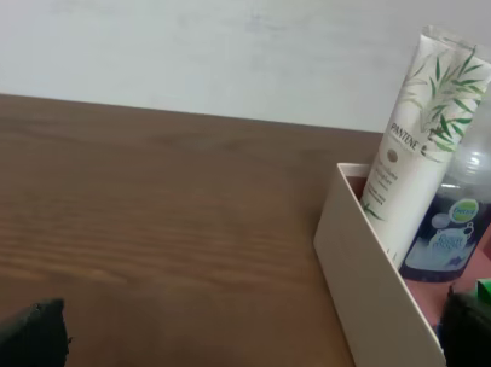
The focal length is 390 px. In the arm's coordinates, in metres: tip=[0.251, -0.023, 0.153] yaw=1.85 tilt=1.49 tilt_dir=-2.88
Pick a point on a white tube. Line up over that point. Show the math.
White tube: pixel (454, 65)
Going straight down, the gripper lands: below the picture
Error right in the picture ≈ 0.128 m
Error up in the picture ≈ 0.181 m
Picture right, in the arm's axes = (cos(yaw), sin(yaw)) = (cos(1.85), sin(1.85)) = (-0.276, 0.961)
Picture up, in the arm's axes = (-sin(yaw), cos(yaw)) = (-0.961, -0.276)
Move = error right * picture right + error up * picture up = 0.128 * (-0.276, 0.961) + 0.181 * (-0.961, -0.276) = (-0.209, 0.073) m
Goal = tip + move = (0.251, -0.023) + (-0.209, 0.073) = (0.042, 0.050) m
Distance to move = sqrt((-0.209)^2 + 0.073^2) = 0.221 m
Already lined up (within 0.02 m)? 0.221 >= 0.02, so no
